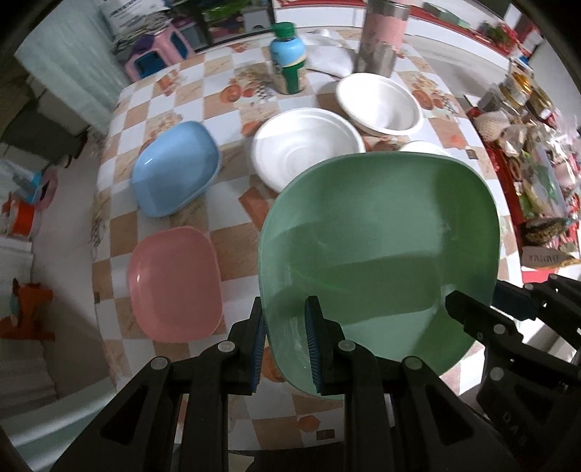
Which is farther from the spot the photo was taken from, the point at 152,355 or the point at 251,114? The point at 251,114
Which of the point at 322,194 and the point at 229,196 is at the greater distance from the camera? The point at 229,196
need distance the point at 251,114 to the point at 163,328
Measure in inches. A rough figure will do. Approximately 13 inches
